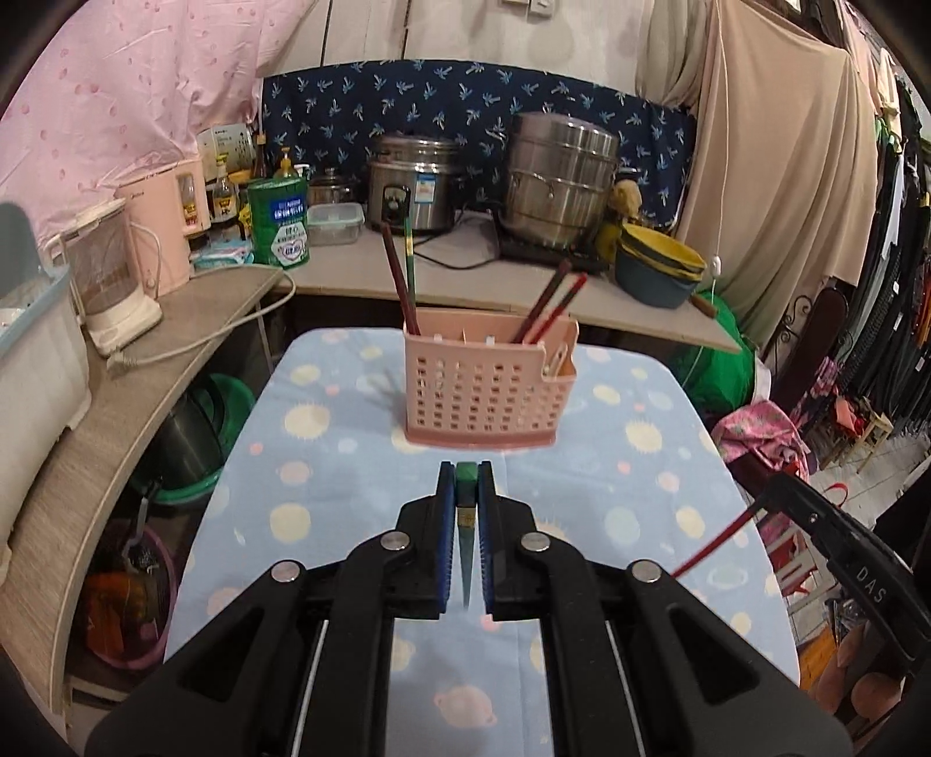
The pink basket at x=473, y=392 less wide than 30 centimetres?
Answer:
yes
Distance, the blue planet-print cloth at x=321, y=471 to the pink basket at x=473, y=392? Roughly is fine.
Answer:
~19 centimetres
